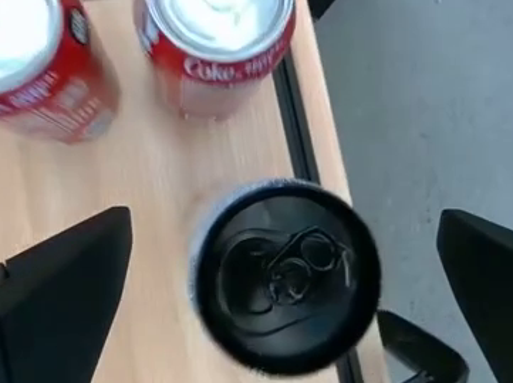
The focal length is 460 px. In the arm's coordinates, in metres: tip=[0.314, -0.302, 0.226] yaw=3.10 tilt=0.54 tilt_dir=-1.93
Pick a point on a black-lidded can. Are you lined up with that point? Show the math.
Black-lidded can: pixel (284, 274)
Spot straight below the gripper: (274, 227)
Error right in the image ≈ 0.003 m
Error up in the image ≈ -0.013 m
Image right, in the arm's axes = (cos(yaw), sin(yaw)) = (cos(3.10), sin(3.10)) = (-0.999, 0.042)
Image up, in the arm's axes = (-sin(yaw), cos(yaw)) = (-0.042, -0.999)
Move = error right * image right + error up * image up = 0.003 * (-0.999, 0.042) + (-0.013) * (-0.042, -0.999) = (-0.002, 0.013) m
Goal = tip + move = (0.314, -0.302) + (-0.002, 0.013) = (0.312, -0.289) m
Length of the move = sqrt((-0.002)^2 + 0.013^2) = 0.013 m
Lined up (within 0.02 m)? 0.013 < 0.02, so yes
